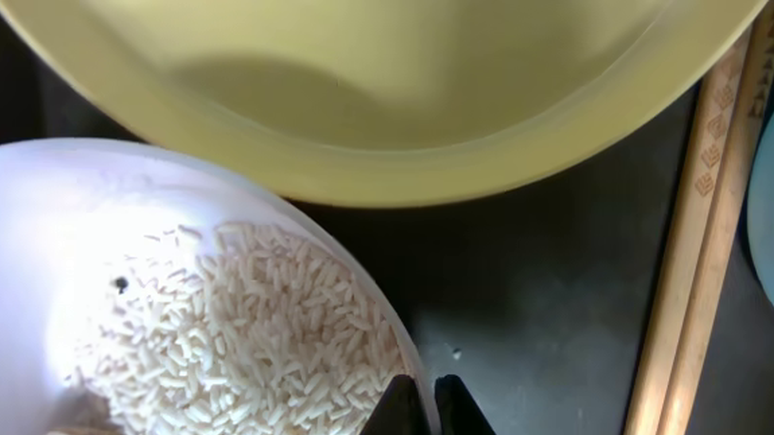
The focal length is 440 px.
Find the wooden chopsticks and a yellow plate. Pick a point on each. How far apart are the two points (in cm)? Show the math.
Wooden chopsticks: pixel (688, 270), depth ≈ 11.6 cm
Yellow plate: pixel (392, 81), depth ≈ 10.5 cm
Difference across the image ≈ 9.1 cm
Depth difference = 11.6 − 10.5 = 1.1 cm
Total distance = √(difference across the image² + depth difference²) = √(9.1² + 1.1²) = 9.2 cm
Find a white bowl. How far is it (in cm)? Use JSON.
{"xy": [70, 243], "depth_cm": 10.1}
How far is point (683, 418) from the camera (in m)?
0.122
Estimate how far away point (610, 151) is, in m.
0.112
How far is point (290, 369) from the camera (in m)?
0.110
